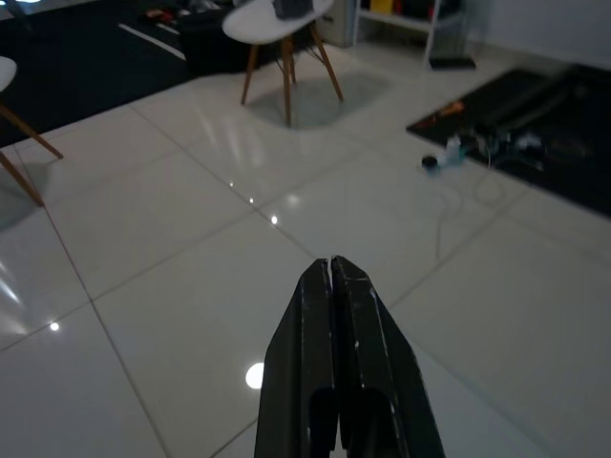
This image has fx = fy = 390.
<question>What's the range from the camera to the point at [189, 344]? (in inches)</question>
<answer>36.7 inches, roughly.</answer>
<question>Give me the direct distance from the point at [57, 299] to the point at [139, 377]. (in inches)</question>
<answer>About 14.2 inches.</answer>
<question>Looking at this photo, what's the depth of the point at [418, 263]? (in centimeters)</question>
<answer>Looks like 106.3 centimeters.</answer>
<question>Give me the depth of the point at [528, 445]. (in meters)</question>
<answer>Around 0.765 meters.</answer>
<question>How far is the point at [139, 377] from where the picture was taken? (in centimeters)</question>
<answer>It's roughly 88.9 centimeters from the lens.</answer>
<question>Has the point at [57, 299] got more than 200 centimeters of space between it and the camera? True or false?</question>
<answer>false</answer>
